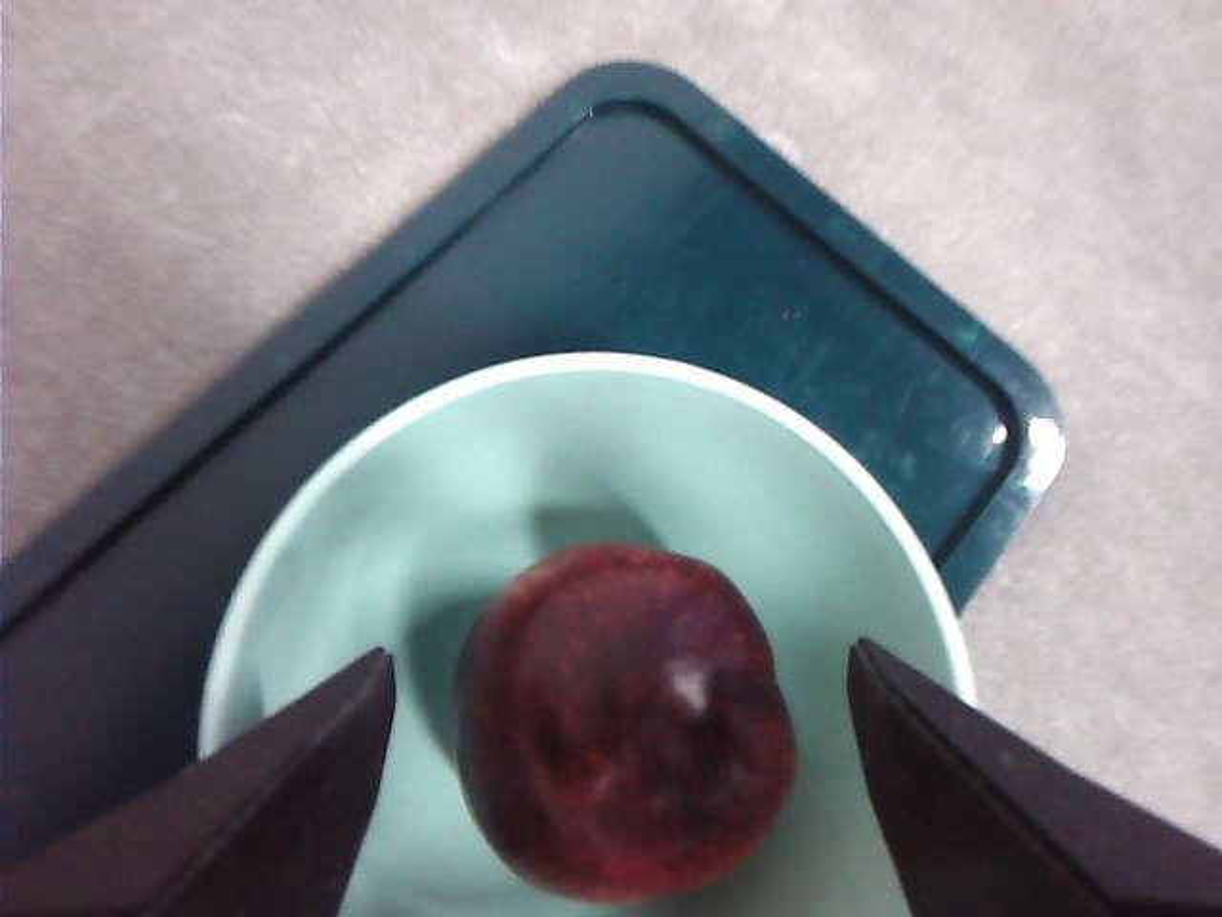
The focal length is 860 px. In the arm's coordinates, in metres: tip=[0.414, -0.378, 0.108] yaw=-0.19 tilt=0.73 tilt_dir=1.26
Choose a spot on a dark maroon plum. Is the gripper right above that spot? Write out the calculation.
Dark maroon plum: at (631, 759)
Going straight down, the gripper lands at: (624, 678)
Gap right in the picture ≈ 0.001 m
Gap up in the picture ≈ -0.012 m
Picture right, in the arm's axes = (cos(yaw), sin(yaw)) = (cos(-0.19), sin(-0.19)) = (0.982, -0.189)
Picture up, in the arm's axes = (-sin(yaw), cos(yaw)) = (0.189, 0.982)
Move = gap right · picture right + gap up · picture up = 0.001 · (0.982, -0.189) + (-0.012) · (0.189, 0.982) = (-0.001, -0.012) m
Target = tip + move = (0.414, -0.378) + (-0.001, -0.012) = (0.413, -0.390) m
Length of the move = √((-0.001)² + (-0.012)²) = 0.012 m
Lined up (within 0.02 m)? 0.012 < 0.02, so yes
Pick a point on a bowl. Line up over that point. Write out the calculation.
Bowl: at (531, 457)
Going straight down, the gripper lands at: (624, 678)
Gap right in the picture ≈ -0.016 m
Gap up in the picture ≈ 0.047 m
Picture right, in the arm's axes = (cos(yaw), sin(yaw)) = (cos(-0.19), sin(-0.19)) = (0.982, -0.189)
Picture up, in the arm's axes = (-sin(yaw), cos(yaw)) = (0.189, 0.982)
Move = gap right · picture right + gap up · picture up = -0.016 · (0.982, -0.189) + 0.047 · (0.189, 0.982) = (-0.007, 0.049) m
Target = tip + move = (0.414, -0.378) + (-0.007, 0.049) = (0.407, -0.329) m
Length of the move = √((-0.007)² + 0.049²) = 0.049 m
Lined up to begin with (within 0.02 m)? 0.049 ≥ 0.02, so no
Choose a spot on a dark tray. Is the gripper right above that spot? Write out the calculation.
Dark tray: at (631, 220)
Going straight down, the gripper lands at: (624, 678)
Gap right in the picture ≈ 0.007 m
Gap up in the picture ≈ 0.124 m
Picture right, in the arm's axes = (cos(yaw), sin(yaw)) = (cos(-0.19), sin(-0.19)) = (0.982, -0.189)
Picture up, in the arm's axes = (-sin(yaw), cos(yaw)) = (0.189, 0.982)
Move = gap right · picture right + gap up · picture up = 0.007 · (0.982, -0.189) + 0.124 · (0.189, 0.982) = (0.030, 0.120) m
Target = tip + move = (0.414, -0.378) + (0.030, 0.120) = (0.444, -0.258) m
Length of the move = √(0.030² + 0.120²) = 0.124 m
Lined up (within 0.02 m)? 0.124 ≥ 0.02, so no
